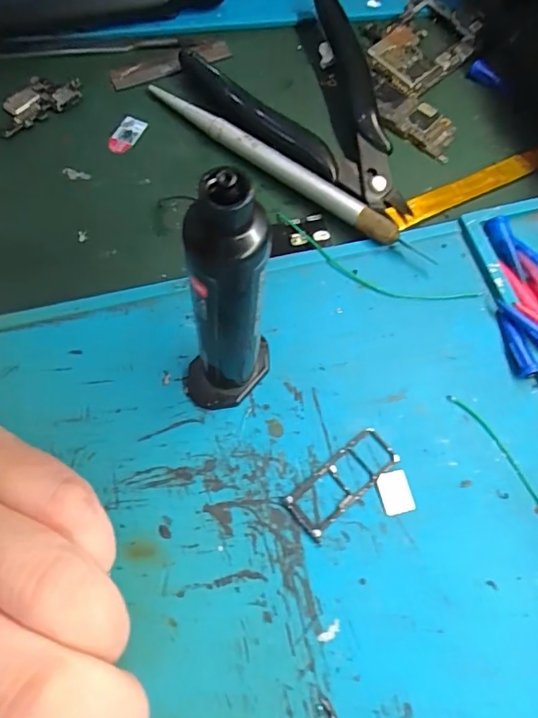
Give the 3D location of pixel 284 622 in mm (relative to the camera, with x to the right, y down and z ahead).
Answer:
(4, 77, 144)

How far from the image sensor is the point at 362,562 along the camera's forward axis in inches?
5.98

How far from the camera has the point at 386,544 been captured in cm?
15.4

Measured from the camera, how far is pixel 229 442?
6.41 inches

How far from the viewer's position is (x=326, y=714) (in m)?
0.136

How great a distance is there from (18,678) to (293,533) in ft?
0.275

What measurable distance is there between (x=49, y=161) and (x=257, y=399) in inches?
5.33

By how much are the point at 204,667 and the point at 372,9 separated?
283 mm

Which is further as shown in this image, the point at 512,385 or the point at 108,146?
the point at 108,146

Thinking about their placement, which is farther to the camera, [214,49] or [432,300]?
[214,49]

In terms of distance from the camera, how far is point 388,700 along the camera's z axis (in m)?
0.138

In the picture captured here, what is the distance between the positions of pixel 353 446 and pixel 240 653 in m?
0.070

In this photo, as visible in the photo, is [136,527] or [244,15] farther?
[244,15]

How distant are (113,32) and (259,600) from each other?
0.805 feet

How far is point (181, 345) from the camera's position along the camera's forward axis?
175mm

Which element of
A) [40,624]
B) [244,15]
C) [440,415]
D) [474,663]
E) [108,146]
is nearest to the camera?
[40,624]

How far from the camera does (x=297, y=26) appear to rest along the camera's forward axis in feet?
0.780

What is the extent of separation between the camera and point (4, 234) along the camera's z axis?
0.193 metres

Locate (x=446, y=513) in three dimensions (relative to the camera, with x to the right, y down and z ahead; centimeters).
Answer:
(5.5, 4.9, 15.9)

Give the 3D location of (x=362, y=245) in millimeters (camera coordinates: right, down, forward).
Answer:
(36, -43, 194)

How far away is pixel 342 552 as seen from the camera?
0.500 ft

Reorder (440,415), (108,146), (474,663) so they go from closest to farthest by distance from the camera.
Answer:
(474,663) → (440,415) → (108,146)
